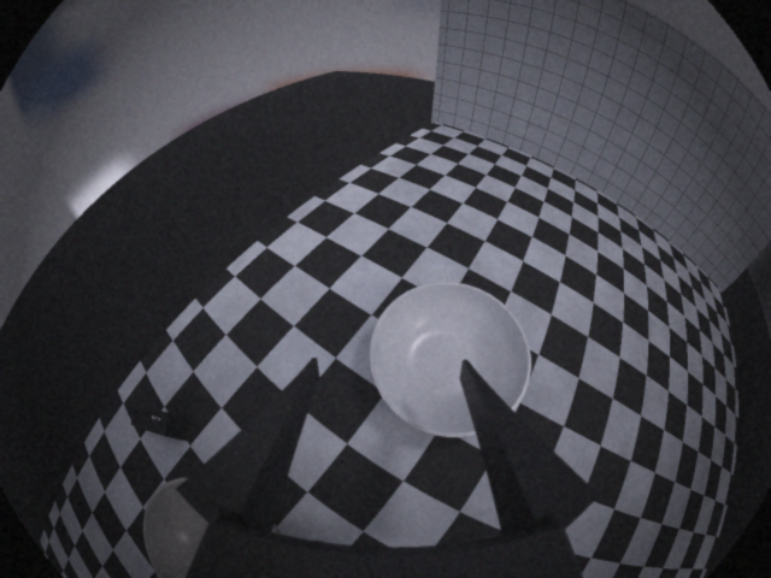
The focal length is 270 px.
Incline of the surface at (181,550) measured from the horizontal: 50°
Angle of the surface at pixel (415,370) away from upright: 89°
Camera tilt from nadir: 35°
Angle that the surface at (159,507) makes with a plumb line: 19°
